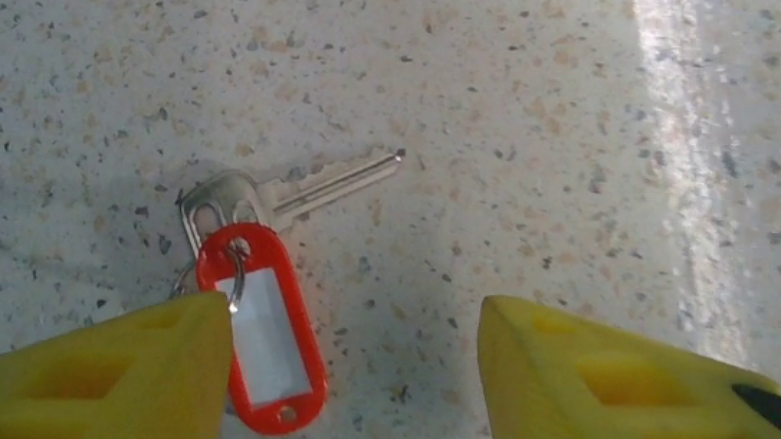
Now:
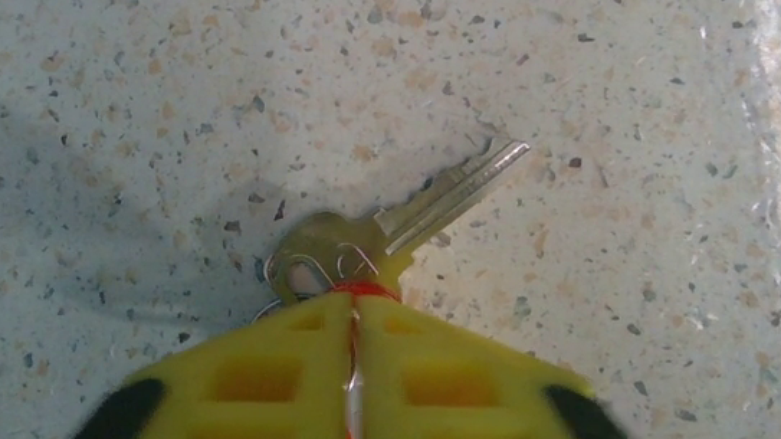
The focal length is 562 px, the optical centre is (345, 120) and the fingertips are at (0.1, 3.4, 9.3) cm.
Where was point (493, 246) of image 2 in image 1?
[341, 218]
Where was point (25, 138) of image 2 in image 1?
out of view
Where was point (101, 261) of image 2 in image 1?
[34, 244]
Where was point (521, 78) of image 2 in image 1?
[360, 89]
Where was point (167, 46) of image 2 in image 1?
[92, 70]
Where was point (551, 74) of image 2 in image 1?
[382, 86]
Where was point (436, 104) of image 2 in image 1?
[298, 110]
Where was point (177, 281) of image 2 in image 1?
[97, 257]
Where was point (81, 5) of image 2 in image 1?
[23, 38]
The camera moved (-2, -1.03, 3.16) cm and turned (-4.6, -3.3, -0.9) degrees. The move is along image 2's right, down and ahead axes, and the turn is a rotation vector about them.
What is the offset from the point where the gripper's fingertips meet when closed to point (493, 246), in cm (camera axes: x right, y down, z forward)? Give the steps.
Match in image 1: (341, 218)
Lens distortion: small
Without the rotation = (341, 218) rotated by (4.6, 3.3, 0.9) degrees = (372, 172)
Disparity in x = 372 - 493 = -121 px
Pixels from centre = 372 - 345 = 27 px
Depth = (focal length * move right - pixels from centre * move ahead) / disparity = (562 * (-2) - 27 * 3.16) / (-121) = (-1124 - 85.32) / (-121) = -1209.32 / (-121) = 10.0 cm
Right of the camera = (x - centre x) * depth / focal length = (493 - 345) * 10.0 / 562 = 2.6 cm
Down from the camera = (y - centre y) * depth / focal length = (246 - 120) * 10.0 / 562 = 2.2 cm
Offset = (right, down, depth) - fingertips = (2.6, 2.2, 10.0) - (0.1, 3.4, 9.3) = (2.5, -1.2, 0.7) cm
Would closing now pinch that exact spot? maybe
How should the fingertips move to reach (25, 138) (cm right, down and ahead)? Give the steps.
Match in image 1: out of view, so can't triangulate
Estimated depth ~ 11.7 cm
Right of the camera = (x - centre x) * depth / focal length = (25 - 345) * 11.7 / 562 = -6.7 cm
Down from the camera = (y - centre y) * depth / focal length = (138 - 120) * 11.7 / 562 = 0.4 cm
Offset = (right, down, depth) - fingertips = (-6.7, 0.4, 11.7) - (0.1, 3.4, 9.3) = (-6.8, -3.0, 2.4) cm
Would closing now pinch that exact spot? no
